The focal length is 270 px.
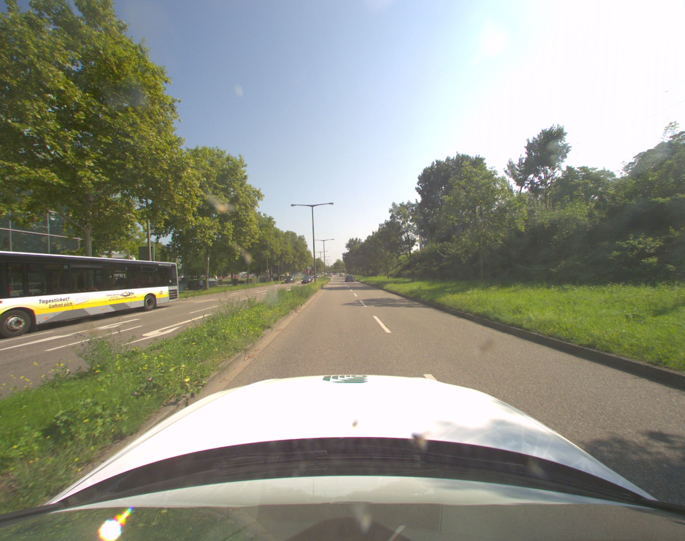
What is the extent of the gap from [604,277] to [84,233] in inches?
1156

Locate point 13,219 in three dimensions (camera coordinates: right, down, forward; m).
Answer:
(-14.13, -2.17, 11.60)

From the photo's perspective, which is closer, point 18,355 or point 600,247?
point 18,355

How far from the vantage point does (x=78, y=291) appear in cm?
1131

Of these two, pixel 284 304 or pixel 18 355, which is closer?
pixel 18 355

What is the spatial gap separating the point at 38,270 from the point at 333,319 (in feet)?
33.5

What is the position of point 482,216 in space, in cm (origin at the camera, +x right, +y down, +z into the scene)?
(753, -284, 1468)

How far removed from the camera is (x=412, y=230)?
29.3m

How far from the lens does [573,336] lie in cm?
537

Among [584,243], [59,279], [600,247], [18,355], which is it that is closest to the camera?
[18,355]

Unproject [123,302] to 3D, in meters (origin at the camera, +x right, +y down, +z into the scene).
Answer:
(-10.36, 1.51, 12.81)

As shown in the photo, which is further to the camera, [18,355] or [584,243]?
[584,243]

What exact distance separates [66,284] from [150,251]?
9015mm

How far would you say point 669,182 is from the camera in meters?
14.0

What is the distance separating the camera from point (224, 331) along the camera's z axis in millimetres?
5839

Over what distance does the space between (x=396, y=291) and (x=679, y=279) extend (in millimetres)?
13380

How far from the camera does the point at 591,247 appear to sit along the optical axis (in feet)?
45.7

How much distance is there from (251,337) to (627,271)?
13.7m

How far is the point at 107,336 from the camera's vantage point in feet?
25.6

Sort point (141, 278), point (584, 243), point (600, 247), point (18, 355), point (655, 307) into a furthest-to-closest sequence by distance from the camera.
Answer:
point (141, 278) → point (584, 243) → point (600, 247) → point (655, 307) → point (18, 355)

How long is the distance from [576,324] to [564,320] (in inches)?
16.2

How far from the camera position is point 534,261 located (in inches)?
667

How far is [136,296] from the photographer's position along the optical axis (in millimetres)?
13609
